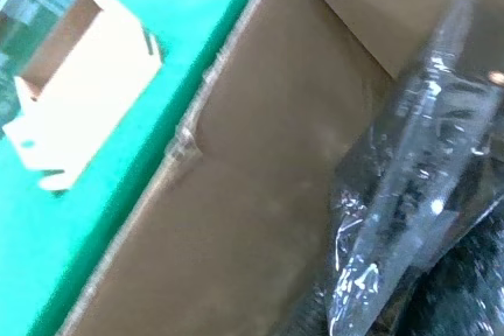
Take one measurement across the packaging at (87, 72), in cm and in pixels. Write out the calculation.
Real span ≈ 29.4 cm
Opposite edges: (21, 161), (131, 14)
Apparent span = √((131 - 21)² + (161 - 14)²) = 184 px
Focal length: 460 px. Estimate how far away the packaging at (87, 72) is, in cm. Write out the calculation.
Depth = focal length × real span / apparent span = 460 × 29.4 / 184 = 73.5 cm
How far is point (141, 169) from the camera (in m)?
0.62
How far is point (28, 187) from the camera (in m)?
0.80
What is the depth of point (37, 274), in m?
0.64
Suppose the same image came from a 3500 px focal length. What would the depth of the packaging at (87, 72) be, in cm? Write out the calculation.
Depth = focal length × real span / apparent span = 3500 × 29.4 / 184 = 559.2 cm
